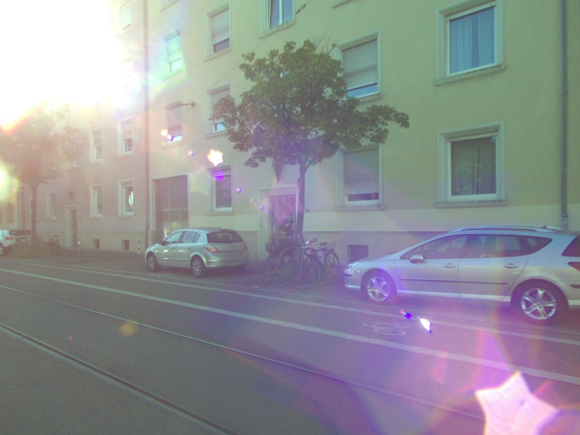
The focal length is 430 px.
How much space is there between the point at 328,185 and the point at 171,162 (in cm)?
891

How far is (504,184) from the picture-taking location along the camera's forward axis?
34.4 ft

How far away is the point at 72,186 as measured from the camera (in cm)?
2681

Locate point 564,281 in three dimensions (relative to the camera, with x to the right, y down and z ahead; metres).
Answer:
(4.03, 0.91, 6.41)

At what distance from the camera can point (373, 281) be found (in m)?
8.42

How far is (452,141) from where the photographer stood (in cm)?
1151

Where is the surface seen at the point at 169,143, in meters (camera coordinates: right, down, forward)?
(-5.70, -3.38, 20.27)

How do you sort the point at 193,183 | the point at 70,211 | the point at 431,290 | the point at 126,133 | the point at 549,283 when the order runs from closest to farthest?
the point at 549,283 < the point at 431,290 < the point at 193,183 < the point at 126,133 < the point at 70,211

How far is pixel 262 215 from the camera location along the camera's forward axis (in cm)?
1587

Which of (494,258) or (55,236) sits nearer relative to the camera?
(494,258)

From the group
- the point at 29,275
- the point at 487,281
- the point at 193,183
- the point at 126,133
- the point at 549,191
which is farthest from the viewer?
the point at 126,133

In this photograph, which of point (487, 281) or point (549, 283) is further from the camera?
point (487, 281)

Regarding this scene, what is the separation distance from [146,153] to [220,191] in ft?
18.6

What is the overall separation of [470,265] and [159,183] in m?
16.6

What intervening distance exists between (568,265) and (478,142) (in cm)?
580

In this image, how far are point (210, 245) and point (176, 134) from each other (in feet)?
29.5

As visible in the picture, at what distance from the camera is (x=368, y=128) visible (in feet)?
33.9

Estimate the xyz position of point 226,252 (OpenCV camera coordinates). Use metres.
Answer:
(-1.88, 1.00, 12.60)

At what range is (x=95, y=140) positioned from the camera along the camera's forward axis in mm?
25158

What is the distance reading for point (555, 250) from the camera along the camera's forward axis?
671 cm

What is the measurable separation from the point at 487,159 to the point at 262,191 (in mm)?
7665

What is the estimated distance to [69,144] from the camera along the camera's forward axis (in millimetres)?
27409

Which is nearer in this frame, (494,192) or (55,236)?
(494,192)
